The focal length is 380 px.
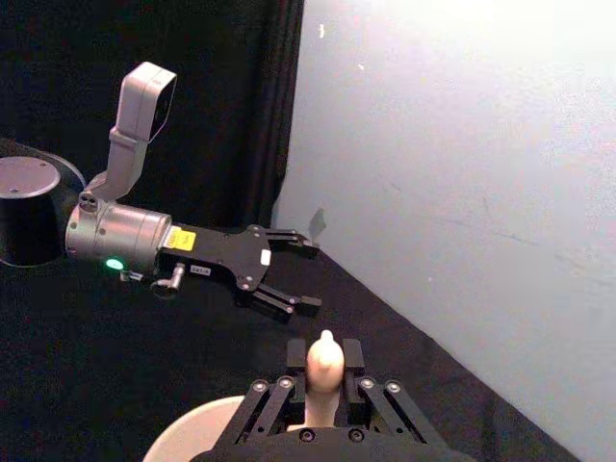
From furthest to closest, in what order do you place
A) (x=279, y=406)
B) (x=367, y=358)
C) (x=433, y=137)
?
(x=433, y=137)
(x=367, y=358)
(x=279, y=406)

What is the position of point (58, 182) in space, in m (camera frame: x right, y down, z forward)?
(-0.207, -0.041, 0.313)

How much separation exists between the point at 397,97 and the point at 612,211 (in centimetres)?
35.1

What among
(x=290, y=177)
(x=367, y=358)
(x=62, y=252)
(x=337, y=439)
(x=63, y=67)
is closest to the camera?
(x=337, y=439)

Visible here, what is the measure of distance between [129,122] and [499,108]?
40.9cm

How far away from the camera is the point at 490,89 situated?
1.511 feet

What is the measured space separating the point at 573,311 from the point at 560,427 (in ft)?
0.40

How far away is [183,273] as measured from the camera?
1.072ft

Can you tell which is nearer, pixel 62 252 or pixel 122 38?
pixel 62 252

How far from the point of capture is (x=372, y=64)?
66.1 cm

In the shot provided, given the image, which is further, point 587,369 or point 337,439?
point 587,369

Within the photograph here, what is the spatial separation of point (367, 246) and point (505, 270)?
0.866 ft

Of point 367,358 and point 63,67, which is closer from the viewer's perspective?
point 367,358

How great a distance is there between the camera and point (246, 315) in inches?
19.95

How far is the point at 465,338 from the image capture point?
0.49m

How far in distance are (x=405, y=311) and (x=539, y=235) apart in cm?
23.6

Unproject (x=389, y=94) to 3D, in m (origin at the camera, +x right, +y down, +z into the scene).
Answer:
(0.138, -0.226, 0.625)

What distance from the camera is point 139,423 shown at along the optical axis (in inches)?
12.49

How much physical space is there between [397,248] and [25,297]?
0.51m

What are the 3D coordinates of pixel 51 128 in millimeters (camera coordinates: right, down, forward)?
(-520, -210, 767)

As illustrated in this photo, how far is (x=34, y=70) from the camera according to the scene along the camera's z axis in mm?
725

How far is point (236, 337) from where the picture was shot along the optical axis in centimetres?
45.5

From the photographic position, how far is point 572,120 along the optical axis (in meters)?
0.38
